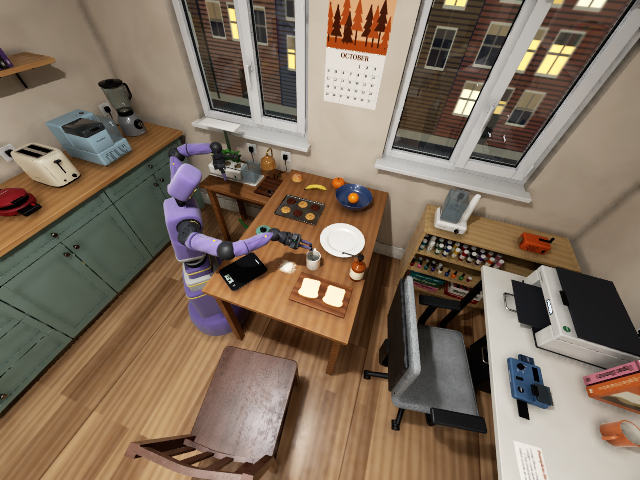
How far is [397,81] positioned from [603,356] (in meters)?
1.66

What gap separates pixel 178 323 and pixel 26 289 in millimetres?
860

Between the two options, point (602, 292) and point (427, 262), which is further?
point (427, 262)

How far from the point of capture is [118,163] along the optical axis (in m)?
1.80

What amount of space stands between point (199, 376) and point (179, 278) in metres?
0.87

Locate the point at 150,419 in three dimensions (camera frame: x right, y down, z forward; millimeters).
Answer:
(-1047, 1108, 1588)

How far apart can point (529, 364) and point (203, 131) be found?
2.64 meters

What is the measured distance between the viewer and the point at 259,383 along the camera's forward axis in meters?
1.34

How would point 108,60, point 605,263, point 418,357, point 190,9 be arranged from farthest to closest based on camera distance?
point 190,9, point 108,60, point 605,263, point 418,357

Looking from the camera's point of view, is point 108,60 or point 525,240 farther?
point 108,60

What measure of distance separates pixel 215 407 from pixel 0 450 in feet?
4.51

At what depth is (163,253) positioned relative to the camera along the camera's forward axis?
2.41 meters

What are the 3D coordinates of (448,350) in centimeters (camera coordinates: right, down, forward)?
(74.0, 63.6, 148.1)

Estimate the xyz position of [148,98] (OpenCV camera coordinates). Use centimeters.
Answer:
(-141.8, -117.0, 212.6)

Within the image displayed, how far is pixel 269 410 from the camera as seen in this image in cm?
126.5

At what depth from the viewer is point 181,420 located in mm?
1591

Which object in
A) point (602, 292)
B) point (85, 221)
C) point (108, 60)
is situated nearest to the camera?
point (602, 292)

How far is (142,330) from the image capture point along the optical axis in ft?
6.36

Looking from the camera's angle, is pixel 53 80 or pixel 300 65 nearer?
pixel 300 65

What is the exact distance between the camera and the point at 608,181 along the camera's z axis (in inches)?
57.66

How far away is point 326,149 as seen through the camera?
1.92m

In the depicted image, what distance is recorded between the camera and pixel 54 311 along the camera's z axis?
1.64 m

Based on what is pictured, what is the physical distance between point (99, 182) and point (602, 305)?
2.86m
